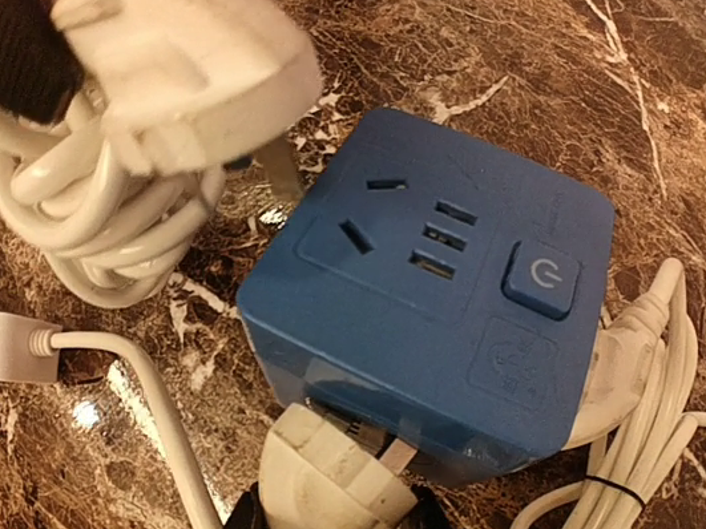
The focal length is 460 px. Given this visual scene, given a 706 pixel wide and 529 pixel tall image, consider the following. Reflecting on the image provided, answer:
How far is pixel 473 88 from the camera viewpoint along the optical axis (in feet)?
0.735

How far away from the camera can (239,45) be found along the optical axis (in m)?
0.053

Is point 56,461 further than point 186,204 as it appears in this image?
Yes

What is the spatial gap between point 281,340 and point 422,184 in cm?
4.0

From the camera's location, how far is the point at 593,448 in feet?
0.517

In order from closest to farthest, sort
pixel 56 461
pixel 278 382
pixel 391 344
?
pixel 391 344
pixel 278 382
pixel 56 461

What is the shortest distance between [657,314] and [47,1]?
0.146 meters

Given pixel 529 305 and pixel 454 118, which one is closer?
pixel 529 305

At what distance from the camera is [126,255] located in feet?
0.303

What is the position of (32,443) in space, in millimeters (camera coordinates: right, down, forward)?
(-168, 94, 185)

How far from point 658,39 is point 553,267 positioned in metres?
0.275

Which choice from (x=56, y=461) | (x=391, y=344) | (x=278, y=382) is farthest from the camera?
(x=56, y=461)

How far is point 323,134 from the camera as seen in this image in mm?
221

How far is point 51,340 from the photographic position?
181mm

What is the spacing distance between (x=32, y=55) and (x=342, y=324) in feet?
0.212

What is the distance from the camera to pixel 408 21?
0.240 m

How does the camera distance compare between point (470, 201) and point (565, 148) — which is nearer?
point (470, 201)

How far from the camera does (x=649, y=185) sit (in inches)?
8.01

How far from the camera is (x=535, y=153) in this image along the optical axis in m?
0.212

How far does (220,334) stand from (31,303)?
0.389ft

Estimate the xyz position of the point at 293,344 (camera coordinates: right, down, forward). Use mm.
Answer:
(-9, 12, 68)

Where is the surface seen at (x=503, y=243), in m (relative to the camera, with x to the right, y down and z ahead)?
(0.027, -0.004, 0.079)

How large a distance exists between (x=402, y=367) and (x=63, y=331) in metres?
0.207
